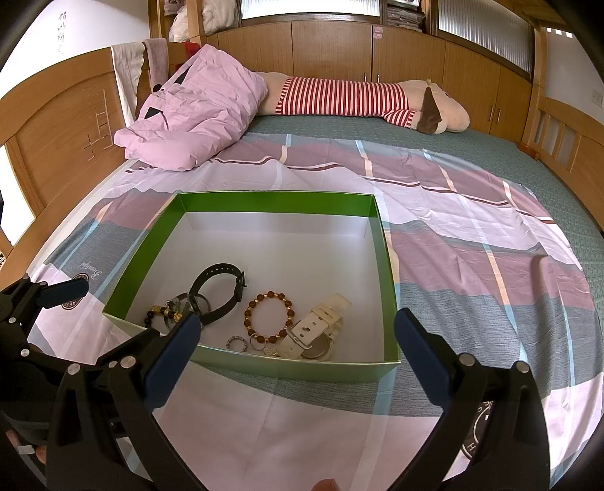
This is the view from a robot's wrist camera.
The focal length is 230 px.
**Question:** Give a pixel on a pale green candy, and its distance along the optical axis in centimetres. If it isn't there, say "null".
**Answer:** null

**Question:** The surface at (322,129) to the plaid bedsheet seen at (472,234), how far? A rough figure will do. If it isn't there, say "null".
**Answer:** The distance is about 55 centimetres.

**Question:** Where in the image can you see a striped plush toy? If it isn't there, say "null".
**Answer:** (359,100)

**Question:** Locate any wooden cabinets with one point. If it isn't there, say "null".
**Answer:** (332,49)

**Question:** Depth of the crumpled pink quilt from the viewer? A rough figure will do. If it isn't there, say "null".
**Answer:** Looks like 53 centimetres.

